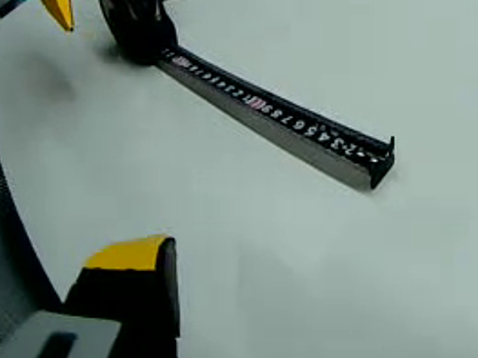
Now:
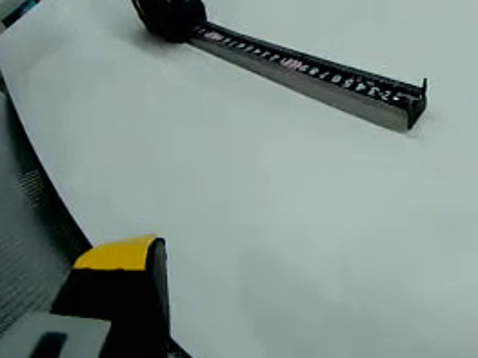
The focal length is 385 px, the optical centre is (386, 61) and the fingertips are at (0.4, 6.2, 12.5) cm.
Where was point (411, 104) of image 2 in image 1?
[375, 164]
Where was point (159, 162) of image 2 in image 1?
[115, 197]
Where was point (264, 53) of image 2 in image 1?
[229, 87]
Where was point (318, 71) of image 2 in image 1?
[282, 114]
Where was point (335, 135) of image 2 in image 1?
[298, 186]
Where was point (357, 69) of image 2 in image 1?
[321, 116]
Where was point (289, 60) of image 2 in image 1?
[253, 98]
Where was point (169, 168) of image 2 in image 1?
[125, 204]
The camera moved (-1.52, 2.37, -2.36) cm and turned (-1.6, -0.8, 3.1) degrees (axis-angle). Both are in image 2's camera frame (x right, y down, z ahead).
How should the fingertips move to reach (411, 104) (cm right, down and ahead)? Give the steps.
Match in image 1: (375, 164)
Lens distortion: small
Corrected for the turn = (375, 164) rotated by (1.6, 0.8, -3.1) degrees = (386, 153)
Disparity in y = 153 - 104 = 49 px
Pixels from centre = 153 - 61 = 92 px
Depth = (focal length * move down - pixels from centre * move ahead) / disparity = (385 * 2.37 - 92 * (-2.36)) / 49 = (912.45 - (-217.12)) / 49 = 1129.57 / 49 = 23.1 cm
Right of the camera = (x - centre x) * depth / focal length = (411 - 386) * 23.1 / 385 = 1.5 cm
Down from the camera = (y - centre y) * depth / focal length = (104 - 61) * 23.1 / 385 = 2.6 cm
From the fingertips = (right, down, depth) - fingertips = (1.5, 2.6, 23.1) - (0.4, 6.2, 12.5) = (1.1, -3.6, 10.6) cm
Between the fingers? no
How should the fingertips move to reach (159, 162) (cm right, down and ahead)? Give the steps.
Match in image 1: (115, 197)
Lens distortion: too large to triangulate
Depth by eye ≈ 22.2 cm
Right of the camera ≈ -15.4 cm
Down from the camera ≈ 6.8 cm
From the fingertips = (right, down, depth) - fingertips = (-15.4, 6.8, 22.2) - (0.4, 6.2, 12.5) = (-15.8, 0.6, 9.7) cm
Between the fingers? no
